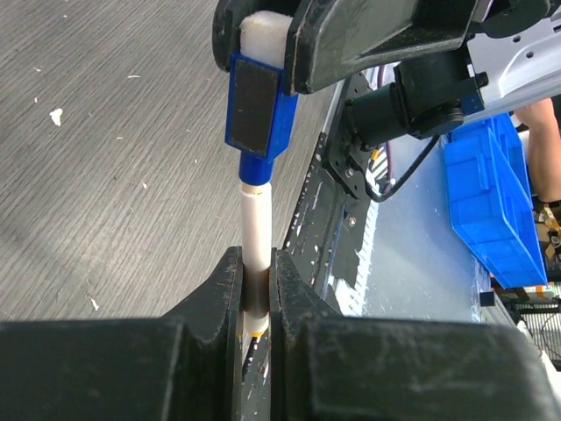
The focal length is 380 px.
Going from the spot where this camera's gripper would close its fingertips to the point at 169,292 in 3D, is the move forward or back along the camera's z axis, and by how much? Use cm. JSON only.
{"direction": "forward", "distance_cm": 8.3}

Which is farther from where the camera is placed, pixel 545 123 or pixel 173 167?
pixel 545 123

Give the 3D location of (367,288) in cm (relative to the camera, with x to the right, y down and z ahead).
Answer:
(9.4, 8.4, 41.7)

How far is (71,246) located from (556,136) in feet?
4.53

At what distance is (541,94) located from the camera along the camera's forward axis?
36.5 cm

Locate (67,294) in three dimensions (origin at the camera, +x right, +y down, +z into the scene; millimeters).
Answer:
(-109, 43, 186)

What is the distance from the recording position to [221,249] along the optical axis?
0.27 metres

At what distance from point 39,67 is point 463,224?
65.8 cm

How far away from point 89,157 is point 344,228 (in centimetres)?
26.8

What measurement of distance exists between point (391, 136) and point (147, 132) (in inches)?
11.54

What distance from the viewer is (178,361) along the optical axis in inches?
1.64

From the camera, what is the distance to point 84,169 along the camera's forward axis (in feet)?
0.68

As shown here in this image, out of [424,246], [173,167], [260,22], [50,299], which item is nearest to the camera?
[260,22]

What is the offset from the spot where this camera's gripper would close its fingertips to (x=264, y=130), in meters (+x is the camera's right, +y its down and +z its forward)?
(0.008, -0.037, -0.064)

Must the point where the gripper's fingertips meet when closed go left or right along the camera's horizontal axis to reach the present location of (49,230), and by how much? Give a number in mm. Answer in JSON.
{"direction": "left", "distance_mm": 107}

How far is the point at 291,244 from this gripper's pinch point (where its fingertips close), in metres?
0.19

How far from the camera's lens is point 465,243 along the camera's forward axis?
72.1 cm

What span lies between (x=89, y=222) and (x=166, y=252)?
0.05 metres

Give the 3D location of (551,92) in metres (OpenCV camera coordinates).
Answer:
(0.251, -0.109, 0.364)

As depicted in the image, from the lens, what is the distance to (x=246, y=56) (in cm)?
7.8

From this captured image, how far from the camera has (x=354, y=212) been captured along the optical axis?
0.43 m

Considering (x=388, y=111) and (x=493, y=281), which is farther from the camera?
(x=493, y=281)

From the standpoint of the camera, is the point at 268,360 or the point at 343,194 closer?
the point at 268,360

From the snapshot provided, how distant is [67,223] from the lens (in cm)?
19.4

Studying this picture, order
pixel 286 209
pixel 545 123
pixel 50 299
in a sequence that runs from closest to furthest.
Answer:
pixel 50 299
pixel 286 209
pixel 545 123

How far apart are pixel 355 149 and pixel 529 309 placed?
3863mm

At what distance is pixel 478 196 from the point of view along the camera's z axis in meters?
0.67
